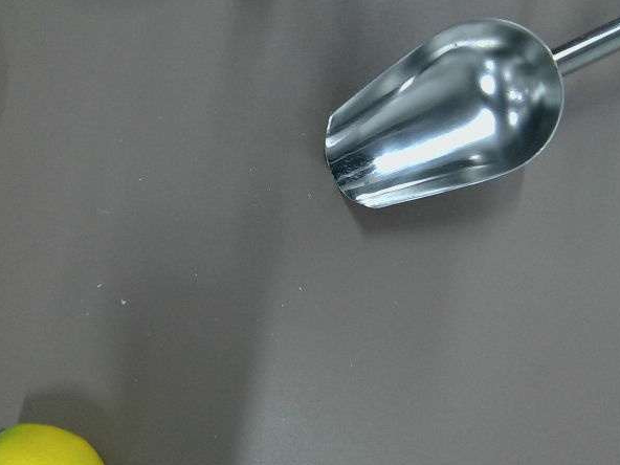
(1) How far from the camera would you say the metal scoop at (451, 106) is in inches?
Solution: 12
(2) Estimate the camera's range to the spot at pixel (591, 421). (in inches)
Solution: 13
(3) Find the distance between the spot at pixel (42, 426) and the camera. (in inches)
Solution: 12
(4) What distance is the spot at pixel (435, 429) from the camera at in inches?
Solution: 13
